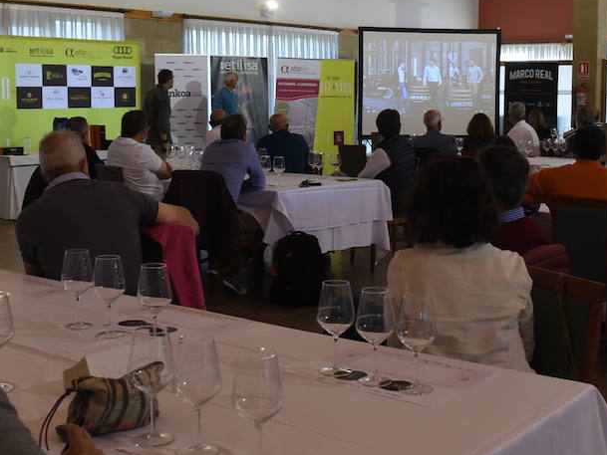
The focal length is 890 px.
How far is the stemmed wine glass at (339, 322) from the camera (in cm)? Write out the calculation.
Edge pixels: (328, 280), (345, 380)
Real size ≈ 23.0 cm
Apparent size = √((345 − 328)² + (380 − 280)²) = 101 px
Distance = focal length × real size / apparent size = 890 × 23.0 / 101 = 202.7 cm
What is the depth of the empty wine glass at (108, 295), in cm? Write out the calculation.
Edge pixels: (107, 254), (113, 338)
Real size ≈ 22.2 cm
Apparent size = √((113 − 107)² + (338 − 254)²) = 84 px
Distance = focal length × real size / apparent size = 890 × 22.2 / 84 = 235.2 cm
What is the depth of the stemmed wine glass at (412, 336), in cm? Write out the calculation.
Edge pixels: (399, 296), (419, 388)
Real size ≈ 20.7 cm
Apparent size = √((419 − 399)² + (388 − 296)²) = 94 px
Distance = focal length × real size / apparent size = 890 × 20.7 / 94 = 196.0 cm
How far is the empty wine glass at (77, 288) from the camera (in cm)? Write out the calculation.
Edge pixels: (76, 248), (77, 330)
Real size ≈ 22.9 cm
Apparent size = √((77 − 76)² + (330 − 248)²) = 82 px
Distance = focal length × real size / apparent size = 890 × 22.9 / 82 = 248.5 cm
